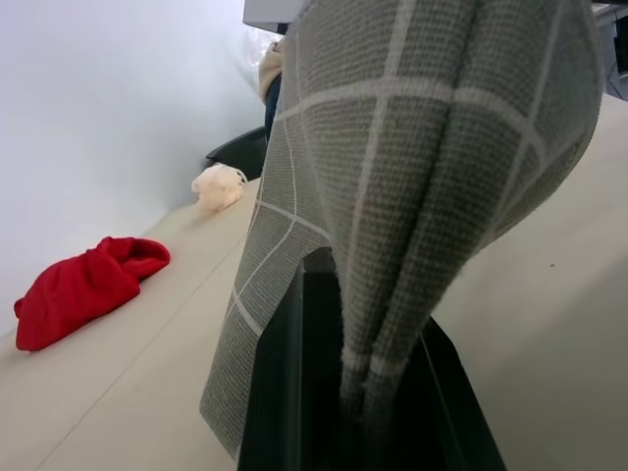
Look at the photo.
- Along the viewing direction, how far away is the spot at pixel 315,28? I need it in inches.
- 3.0 in
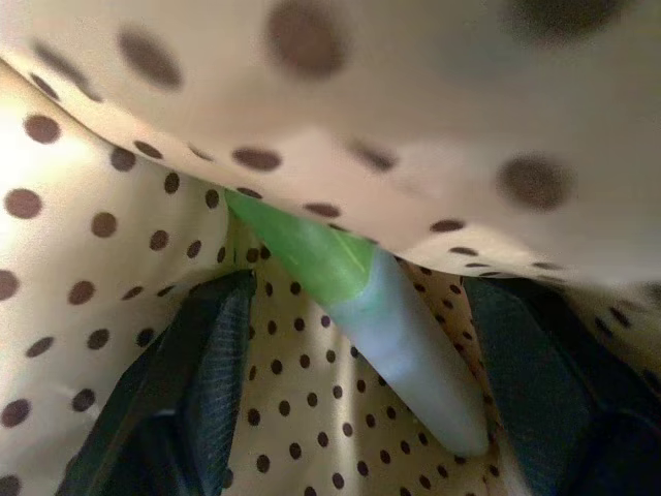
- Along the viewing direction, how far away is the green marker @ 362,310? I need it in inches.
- 3.7 in
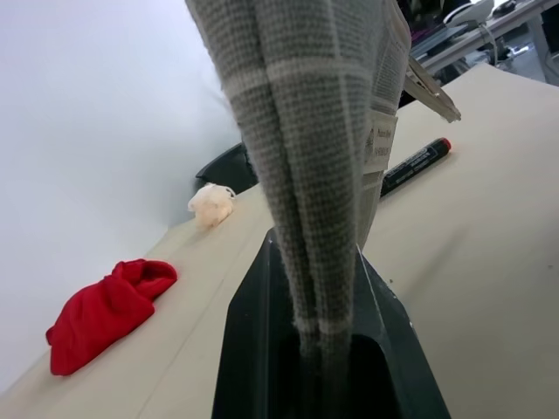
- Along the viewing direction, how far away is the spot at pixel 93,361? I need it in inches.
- 17.1 in
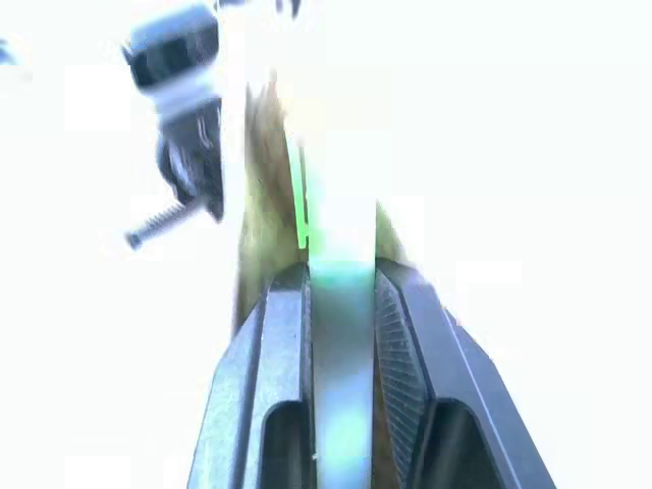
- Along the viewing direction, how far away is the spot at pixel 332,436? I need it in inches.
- 4.0 in
